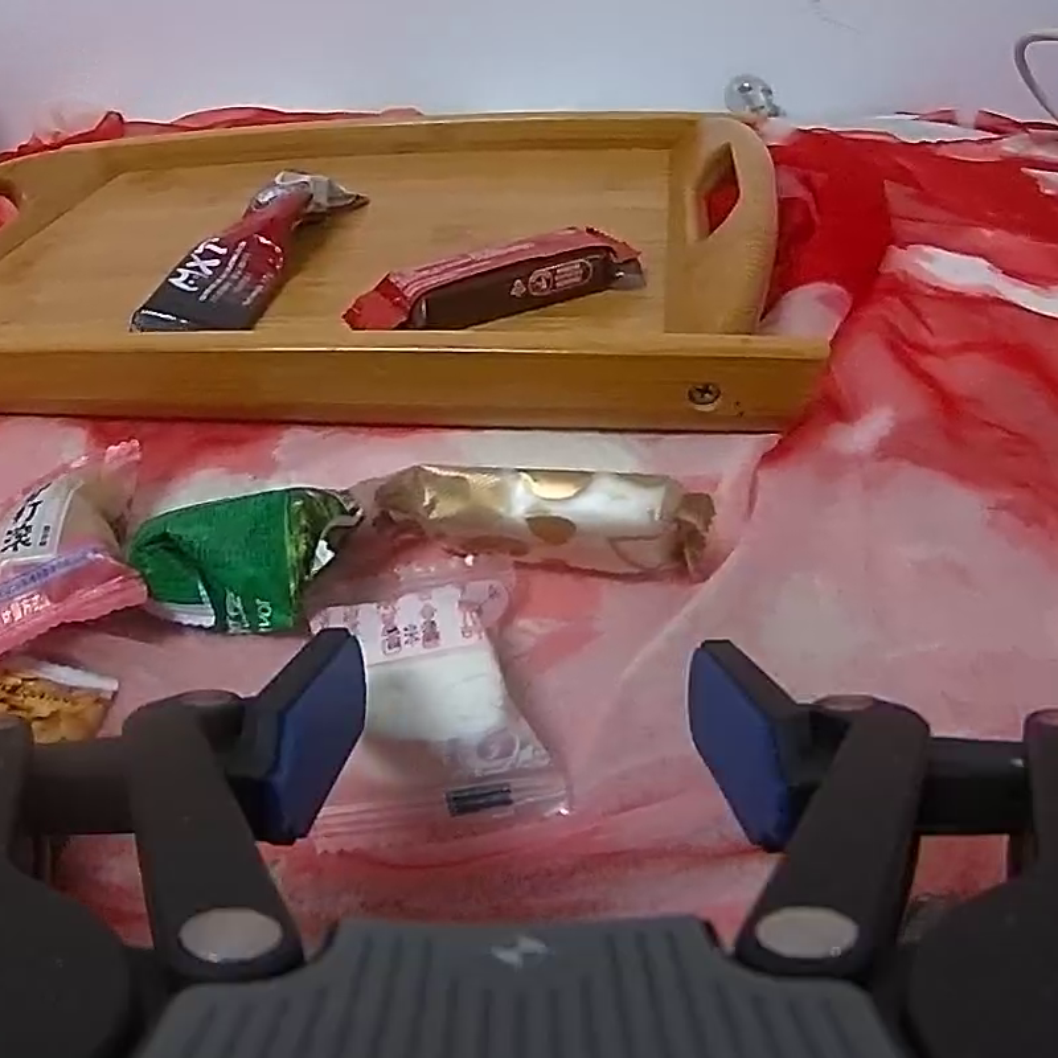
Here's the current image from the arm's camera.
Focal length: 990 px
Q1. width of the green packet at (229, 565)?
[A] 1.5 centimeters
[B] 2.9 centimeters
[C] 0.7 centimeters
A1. B

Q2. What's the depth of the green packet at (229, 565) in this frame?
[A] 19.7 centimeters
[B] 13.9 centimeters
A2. A

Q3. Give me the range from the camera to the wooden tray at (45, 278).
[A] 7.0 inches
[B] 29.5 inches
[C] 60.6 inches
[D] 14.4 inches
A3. D

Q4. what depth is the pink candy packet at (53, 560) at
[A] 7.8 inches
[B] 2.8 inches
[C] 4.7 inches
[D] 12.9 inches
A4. A

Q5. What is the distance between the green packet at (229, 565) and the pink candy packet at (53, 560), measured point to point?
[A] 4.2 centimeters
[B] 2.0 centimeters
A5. A

